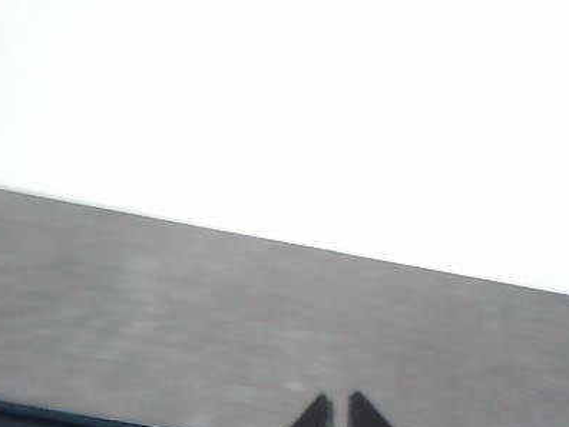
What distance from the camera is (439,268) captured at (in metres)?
0.772

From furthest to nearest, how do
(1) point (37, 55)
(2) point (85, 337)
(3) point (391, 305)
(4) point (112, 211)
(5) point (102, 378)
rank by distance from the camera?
(4) point (112, 211), (1) point (37, 55), (3) point (391, 305), (2) point (85, 337), (5) point (102, 378)

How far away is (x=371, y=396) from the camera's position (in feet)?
1.761

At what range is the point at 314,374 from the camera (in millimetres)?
556

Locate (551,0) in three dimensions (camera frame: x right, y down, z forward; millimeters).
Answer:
(264, -210, 640)

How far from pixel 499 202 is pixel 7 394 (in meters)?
0.530

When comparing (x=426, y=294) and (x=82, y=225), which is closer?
(x=426, y=294)

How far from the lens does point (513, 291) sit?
75.1 cm

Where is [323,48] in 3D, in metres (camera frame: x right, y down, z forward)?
(0.041, -0.174, 0.696)

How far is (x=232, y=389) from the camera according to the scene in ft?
1.721

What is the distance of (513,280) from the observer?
76.1cm

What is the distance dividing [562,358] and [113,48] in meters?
0.578

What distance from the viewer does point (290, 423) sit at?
0.495 metres

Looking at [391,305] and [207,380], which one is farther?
[391,305]

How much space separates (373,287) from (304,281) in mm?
78

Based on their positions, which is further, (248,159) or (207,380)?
(248,159)

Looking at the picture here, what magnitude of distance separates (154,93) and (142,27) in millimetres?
70

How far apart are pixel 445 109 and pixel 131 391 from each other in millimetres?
431

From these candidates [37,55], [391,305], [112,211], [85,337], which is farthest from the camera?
[112,211]

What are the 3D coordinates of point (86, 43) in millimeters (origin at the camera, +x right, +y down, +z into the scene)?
(-214, -184, 742)

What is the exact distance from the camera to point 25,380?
0.508 metres

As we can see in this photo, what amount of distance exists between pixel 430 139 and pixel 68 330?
1.374 feet

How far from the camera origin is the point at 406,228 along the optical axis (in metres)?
0.761
